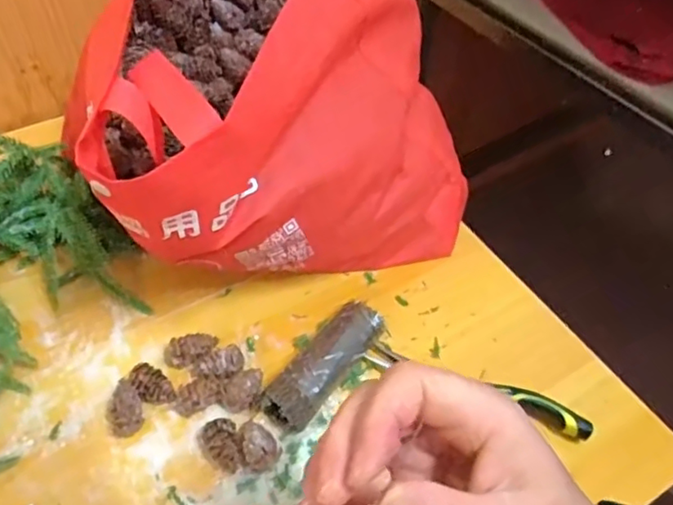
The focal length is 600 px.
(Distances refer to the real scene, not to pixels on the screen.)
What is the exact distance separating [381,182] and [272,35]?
0.15 meters

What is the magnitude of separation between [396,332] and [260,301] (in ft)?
0.37

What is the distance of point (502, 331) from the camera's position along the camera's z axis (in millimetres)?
480

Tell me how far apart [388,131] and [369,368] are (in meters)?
0.18

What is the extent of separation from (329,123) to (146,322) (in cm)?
21.3

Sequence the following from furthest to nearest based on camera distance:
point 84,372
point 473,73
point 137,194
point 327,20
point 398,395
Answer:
point 473,73 > point 84,372 > point 327,20 > point 137,194 > point 398,395

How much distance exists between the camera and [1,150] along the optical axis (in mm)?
477

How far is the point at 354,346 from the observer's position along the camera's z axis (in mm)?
436

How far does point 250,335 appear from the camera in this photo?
0.47 meters

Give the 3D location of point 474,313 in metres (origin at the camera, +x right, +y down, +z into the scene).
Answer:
(0.112, 0.050, 0.488)

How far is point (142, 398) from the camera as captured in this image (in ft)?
1.37

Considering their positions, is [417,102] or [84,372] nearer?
[84,372]

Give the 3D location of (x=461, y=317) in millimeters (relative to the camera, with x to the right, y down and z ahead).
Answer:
(101, 53, 485)

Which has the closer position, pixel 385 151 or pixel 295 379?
pixel 295 379

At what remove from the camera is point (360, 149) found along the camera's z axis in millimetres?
445

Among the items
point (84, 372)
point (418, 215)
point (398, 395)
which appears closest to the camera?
point (398, 395)

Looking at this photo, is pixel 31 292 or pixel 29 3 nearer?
pixel 31 292

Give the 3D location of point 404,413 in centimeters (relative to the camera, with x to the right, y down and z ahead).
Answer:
(2.2, 5.1, 19.0)

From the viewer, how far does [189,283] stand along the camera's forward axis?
0.50 metres

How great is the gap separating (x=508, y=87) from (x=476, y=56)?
2.39 inches

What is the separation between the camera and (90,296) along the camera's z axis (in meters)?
0.49

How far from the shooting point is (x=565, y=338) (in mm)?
480

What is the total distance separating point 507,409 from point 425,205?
0.30 metres
